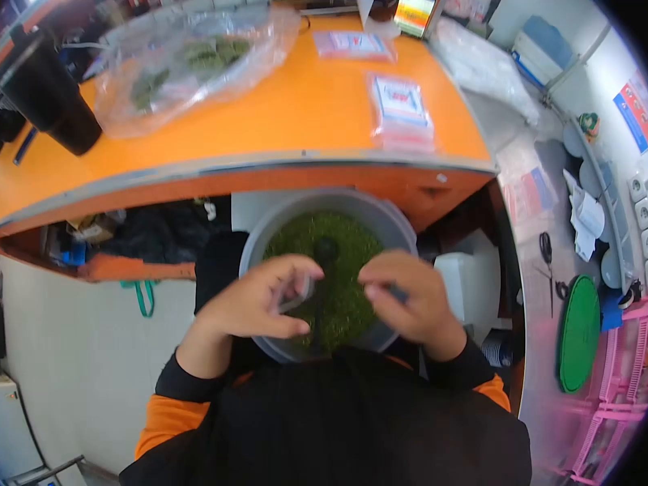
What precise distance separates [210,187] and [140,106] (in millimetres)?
175

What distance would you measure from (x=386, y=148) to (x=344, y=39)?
9.17 inches

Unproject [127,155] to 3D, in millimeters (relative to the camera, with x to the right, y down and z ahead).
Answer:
(-258, -120, 241)

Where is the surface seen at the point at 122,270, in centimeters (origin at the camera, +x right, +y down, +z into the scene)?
(-92.0, 12.6, 86.5)

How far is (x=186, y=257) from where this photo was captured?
2.999 ft

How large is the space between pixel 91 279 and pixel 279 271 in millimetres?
1307

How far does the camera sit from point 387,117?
0.269m

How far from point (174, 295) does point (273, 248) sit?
2.899 ft

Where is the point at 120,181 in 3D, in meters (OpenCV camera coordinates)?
(-0.272, -0.087, 0.246)

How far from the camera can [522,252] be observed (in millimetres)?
302

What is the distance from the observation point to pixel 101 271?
0.852m

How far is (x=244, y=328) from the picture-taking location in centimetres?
21.7

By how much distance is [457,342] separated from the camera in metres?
0.227

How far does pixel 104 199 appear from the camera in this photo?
0.247m

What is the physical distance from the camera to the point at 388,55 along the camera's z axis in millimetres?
322

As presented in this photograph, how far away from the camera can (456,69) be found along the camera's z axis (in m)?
0.369
